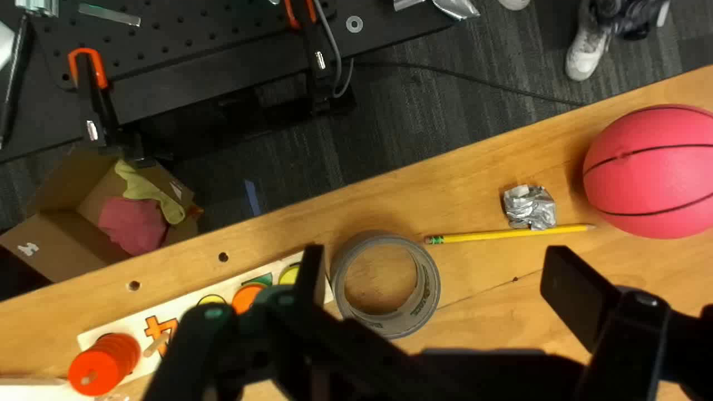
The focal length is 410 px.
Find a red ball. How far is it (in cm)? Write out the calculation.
Pixel: (654, 172)
Edge pixels: (647, 108), (647, 236)
Apparent size = 236 - 108 = 128 px
Real size ~ 11.3 cm
Distance = focal length * real size / apparent size = 410 * 11.3 / 128 = 36.2 cm
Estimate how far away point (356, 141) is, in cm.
128.7
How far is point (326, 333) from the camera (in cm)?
9.4
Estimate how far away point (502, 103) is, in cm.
136.8
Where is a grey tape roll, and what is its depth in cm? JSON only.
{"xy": [415, 312], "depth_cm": 37.0}
